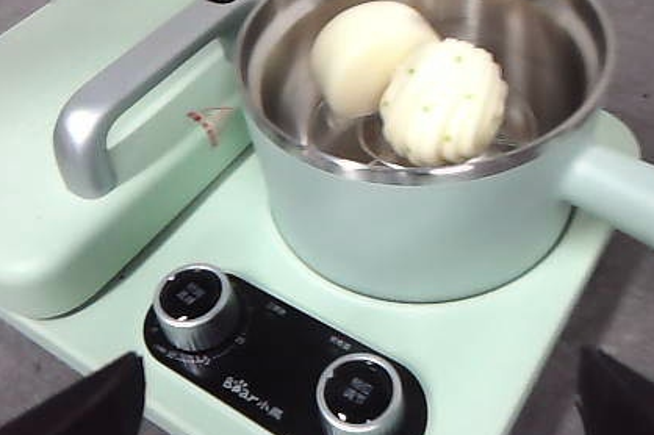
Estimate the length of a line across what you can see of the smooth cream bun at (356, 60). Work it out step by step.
Physical size ≈ 6.0 cm
Edges: (322, 99), (405, 5)
Apparent size = √((405 - 322)² + (99 - 5)²) = 125 px
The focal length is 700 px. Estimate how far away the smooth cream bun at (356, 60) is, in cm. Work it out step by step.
Depth = focal length · physical size / apparent size = 700 · 6.0 / 125 = 33.6 cm
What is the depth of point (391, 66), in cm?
32.6
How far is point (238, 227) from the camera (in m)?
0.349
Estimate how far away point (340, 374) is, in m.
0.271
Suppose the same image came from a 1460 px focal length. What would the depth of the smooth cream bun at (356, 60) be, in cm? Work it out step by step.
Depth = focal length · physical size / apparent size = 1460 · 6.0 / 125 = 70.1 cm
